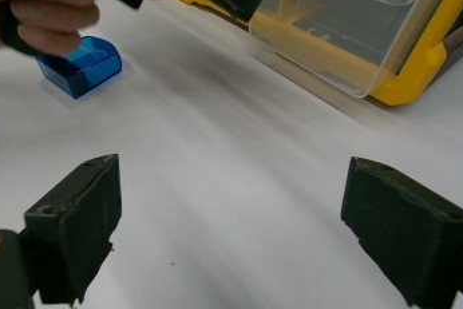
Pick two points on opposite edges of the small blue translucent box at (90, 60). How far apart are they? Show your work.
Physical size ≈ 6.4 cm
Endpoints: (50, 81), (115, 48)
Apparent size = sqrt((115 - 50)^2 + (81 - 48)^2) = 73 px
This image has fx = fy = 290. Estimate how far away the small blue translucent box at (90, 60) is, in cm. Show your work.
Depth = focal length * physical size / apparent size = 290 * 6.4 / 73 = 25.4 cm
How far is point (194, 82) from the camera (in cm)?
25.6
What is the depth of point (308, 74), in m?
0.260
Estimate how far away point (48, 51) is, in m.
0.174
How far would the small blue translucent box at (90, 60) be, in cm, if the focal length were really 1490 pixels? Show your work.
Depth = focal length * physical size / apparent size = 1490 * 6.4 / 73 = 130.6 cm
